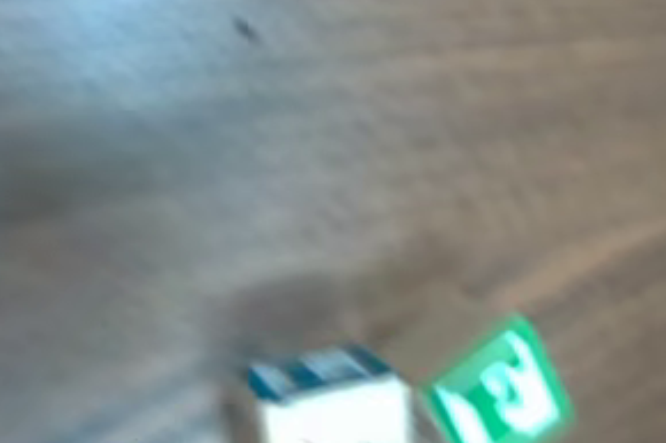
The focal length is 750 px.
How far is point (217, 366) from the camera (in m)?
0.170
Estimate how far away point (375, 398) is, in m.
0.154
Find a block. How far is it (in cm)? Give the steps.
Location: (469, 354)
Endpoints: (435, 419), (540, 345)
Apparent size = √((540 − 435)² + (419 − 345)²) = 128 px
Physical size ≈ 2.9 cm
Distance from the camera = focal length × physical size ÷ apparent size = 750 × 2.9 ÷ 128 = 17.0 cm
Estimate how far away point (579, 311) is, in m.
0.210
